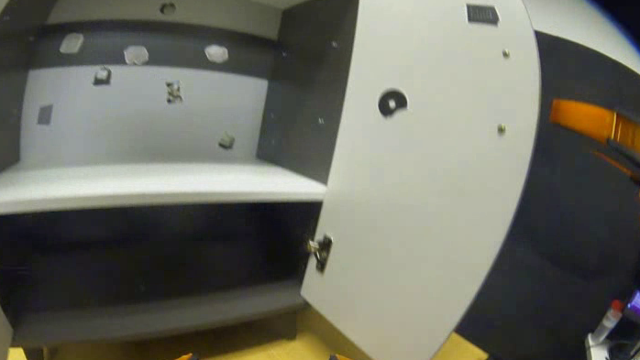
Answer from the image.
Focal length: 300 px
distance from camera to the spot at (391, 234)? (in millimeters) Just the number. 311
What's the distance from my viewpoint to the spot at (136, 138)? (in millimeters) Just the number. 459
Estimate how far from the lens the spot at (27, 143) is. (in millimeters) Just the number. 323
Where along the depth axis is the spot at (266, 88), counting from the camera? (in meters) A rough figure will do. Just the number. 0.59
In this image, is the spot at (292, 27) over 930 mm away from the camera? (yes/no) no
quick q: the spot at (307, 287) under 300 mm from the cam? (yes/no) no
